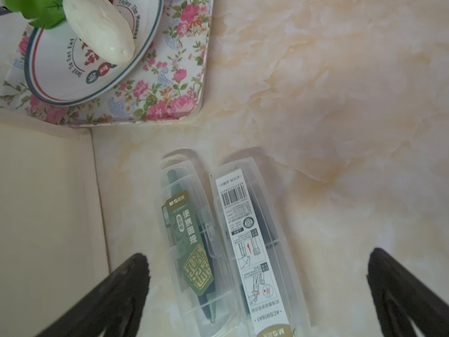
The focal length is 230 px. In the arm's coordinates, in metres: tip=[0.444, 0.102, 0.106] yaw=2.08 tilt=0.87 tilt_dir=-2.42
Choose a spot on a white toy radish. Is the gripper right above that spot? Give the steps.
White toy radish: at (97, 26)
Spot straight below the gripper: (287, 250)
Offset right in the picture ≈ -0.186 m
Offset up in the picture ≈ 0.200 m
Picture right, in the arm's axes = (cos(yaw), sin(yaw)) = (cos(2.08), sin(2.08)) = (-0.487, 0.873)
Picture up, in the arm's axes = (-sin(yaw), cos(yaw)) = (-0.873, -0.487)
Move = offset right × picture right + offset up × picture up = -0.186 × (-0.487, 0.873) + 0.200 × (-0.873, -0.487) = (-0.084, -0.260) m
Target = tip + move = (0.444, 0.102) + (-0.084, -0.260) = (0.360, -0.158) m
Distance to move = √((-0.084)² + (-0.260)²) = 0.273 m
Lined up (within 0.02 m)? 0.273 ≥ 0.02, so no
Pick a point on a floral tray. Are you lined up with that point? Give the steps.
Floral tray: at (185, 47)
Spot straight below the gripper: (287, 250)
Offset right in the picture ≈ -0.108 m
Offset up in the picture ≈ 0.198 m
Picture right, in the arm's axes = (cos(yaw), sin(yaw)) = (cos(2.08), sin(2.08)) = (-0.487, 0.873)
Picture up, in the arm's axes = (-sin(yaw), cos(yaw)) = (-0.873, -0.487)
Move = offset right × picture right + offset up × picture up = -0.108 × (-0.487, 0.873) + 0.198 × (-0.873, -0.487) = (-0.120, -0.191) m
Target = tip + move = (0.444, 0.102) + (-0.120, -0.191) = (0.324, -0.089) m
Distance to move = √((-0.120)² + (-0.191)²) = 0.226 m
Lined up (within 0.02 m)? 0.226 ≥ 0.02, so no
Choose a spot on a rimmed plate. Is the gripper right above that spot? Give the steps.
Rimmed plate: at (49, 82)
Spot straight below the gripper: (287, 250)
Offset right in the picture ≈ -0.286 m
Offset up in the picture ≈ 0.172 m
Picture right, in the arm's axes = (cos(yaw), sin(yaw)) = (cos(2.08), sin(2.08)) = (-0.487, 0.873)
Picture up, in the arm's axes = (-sin(yaw), cos(yaw)) = (-0.873, -0.487)
Move = offset right × picture right + offset up × picture up = -0.286 × (-0.487, 0.873) + 0.172 × (-0.873, -0.487) = (-0.011, -0.333) m
Target = tip + move = (0.444, 0.102) + (-0.011, -0.333) = (0.433, -0.231) m
Distance to move = √((-0.011)² + (-0.333)²) = 0.333 m
Lined up (within 0.02 m)? 0.333 ≥ 0.02, so no
